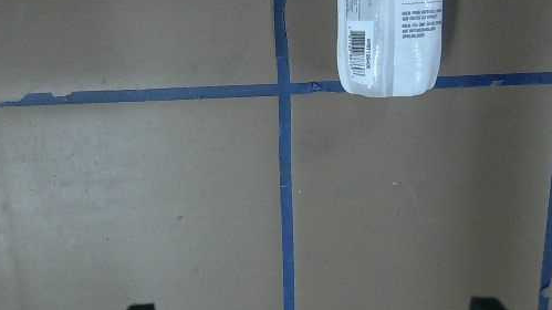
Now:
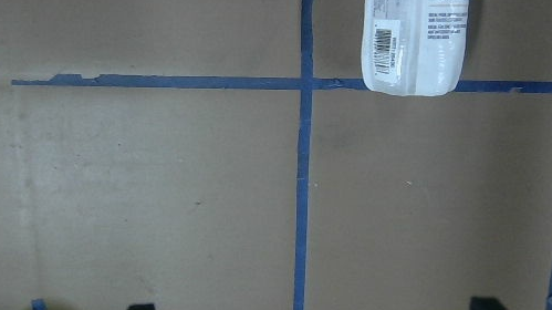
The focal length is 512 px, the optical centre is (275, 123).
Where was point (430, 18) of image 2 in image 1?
[404, 16]
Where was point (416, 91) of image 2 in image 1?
[394, 92]
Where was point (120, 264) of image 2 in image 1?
[104, 283]
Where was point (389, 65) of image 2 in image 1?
[365, 67]
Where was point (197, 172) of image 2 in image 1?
[178, 185]
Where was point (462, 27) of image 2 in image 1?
[438, 23]
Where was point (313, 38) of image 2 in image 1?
[288, 42]
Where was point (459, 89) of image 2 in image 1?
[439, 85]
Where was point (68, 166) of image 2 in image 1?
[44, 187]
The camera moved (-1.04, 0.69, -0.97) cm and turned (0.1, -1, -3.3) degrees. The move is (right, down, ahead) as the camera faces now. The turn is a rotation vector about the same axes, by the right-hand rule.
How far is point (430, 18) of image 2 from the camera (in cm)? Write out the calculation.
Same point in image 1: (404, 16)
Lens distortion: small
Corrected for the turn = (404, 16) rotated by (-0.1, 1, 3.3) degrees = (419, 24)
Shift in x = 419 − 430 = -11 px
Pixels from centre = 419 − 275 = 144 px
Depth = (focal length × move right − pixels from centre × move ahead) ÷ shift = (512 × (-1.04) − 144 × (-0.97)) ÷ (-11) = (-532.48 − (-139.68)) ÷ (-11) = -392.8 ÷ (-11) = 35.7 cm
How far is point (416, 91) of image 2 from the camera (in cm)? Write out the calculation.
Same point in image 1: (394, 92)
Lens distortion: small
Corrected for the turn = (394, 92) rotated by (-0.1, 1, 3.3) degrees = (405, 100)
Shift in x = 405 − 416 = -11 px
Pixels from centre = 405 − 275 = 130 px
Depth = (focal length × move right − pixels from centre × move ahead) ÷ shift = (512 × (-1.04) − 130 × (-0.97)) ÷ (-11) = (-532.48 − (-126.1)) ÷ (-11) = -406.38 ÷ (-11) = 36.9 cm
